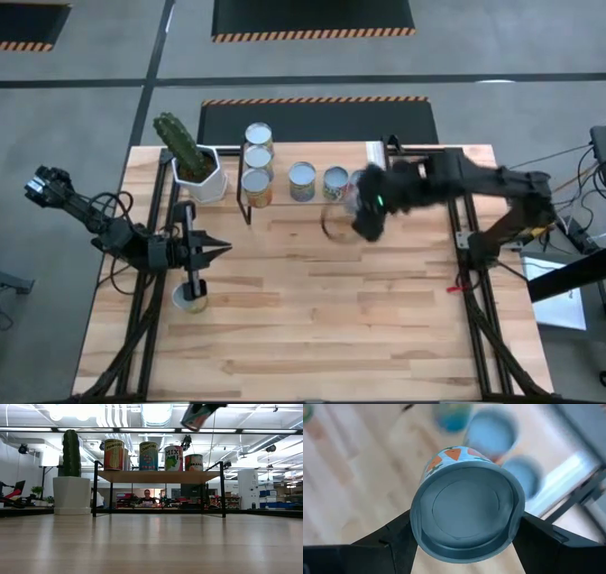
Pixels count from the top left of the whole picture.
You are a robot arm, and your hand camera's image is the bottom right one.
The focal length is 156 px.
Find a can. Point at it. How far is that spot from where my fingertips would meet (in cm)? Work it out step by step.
Where the fingertips would meet: at (468, 515), depth ~ 10.9 cm
Can: at (466, 515), depth ~ 9.5 cm
Forward = object depth - fingertip depth = 9.5 - 10.9 = -1.4 cm
Right of the fingertips ~ -0.3 cm
Down from the fingertips ~ -0.2 cm
Straight-line distance = sqrt(forward**2 + right**2 + down**2) = sqrt((-1.4)**2 + (-0.3)**2 + (-0.2)**2) = 1.4 cm
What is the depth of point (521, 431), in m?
0.287
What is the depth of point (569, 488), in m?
0.273
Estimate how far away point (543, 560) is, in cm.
7.0
